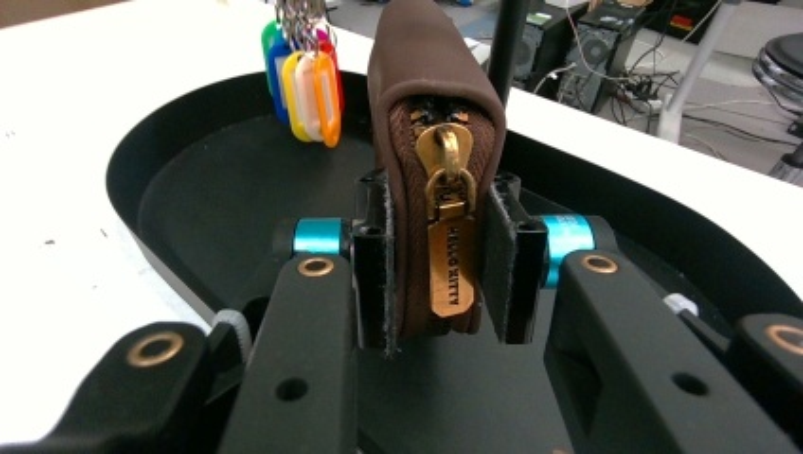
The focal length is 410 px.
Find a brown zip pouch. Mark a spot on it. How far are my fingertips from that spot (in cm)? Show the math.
Where the fingertips would meet: at (433, 250), depth ≈ 11.2 cm
Brown zip pouch: at (436, 104), depth ≈ 9.3 cm
Forward = object depth − fingertip depth = 9.3 − 11.2 = -1.9 cm
Right of the fingertips ≈ -0.1 cm
Down from the fingertips ≈ -3.4 cm
Straight-line distance = √(forward² + right² + down²) = √((-1.9)² + (-0.1)² + (-3.4)²) = 3.9 cm
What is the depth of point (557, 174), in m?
0.198
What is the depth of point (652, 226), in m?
0.176
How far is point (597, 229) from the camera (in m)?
0.085
